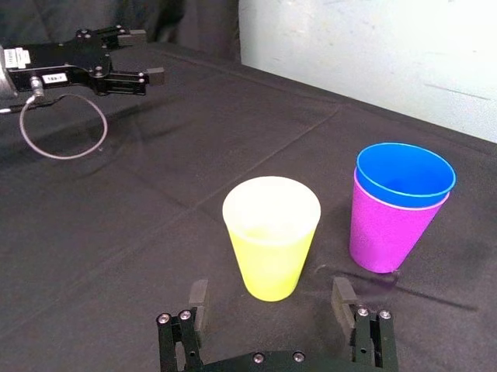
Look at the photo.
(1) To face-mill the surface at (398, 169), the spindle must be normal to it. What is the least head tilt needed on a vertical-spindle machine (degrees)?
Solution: 83°
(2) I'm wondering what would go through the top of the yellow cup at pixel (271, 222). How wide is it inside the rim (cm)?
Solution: 5.8 centimetres
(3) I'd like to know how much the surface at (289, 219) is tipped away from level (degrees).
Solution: 86°
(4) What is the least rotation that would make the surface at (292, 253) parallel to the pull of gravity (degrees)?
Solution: 8°
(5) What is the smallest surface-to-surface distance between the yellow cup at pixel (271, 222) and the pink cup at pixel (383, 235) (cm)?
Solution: 3.3 centimetres
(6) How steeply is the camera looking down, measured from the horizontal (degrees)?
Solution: 40°
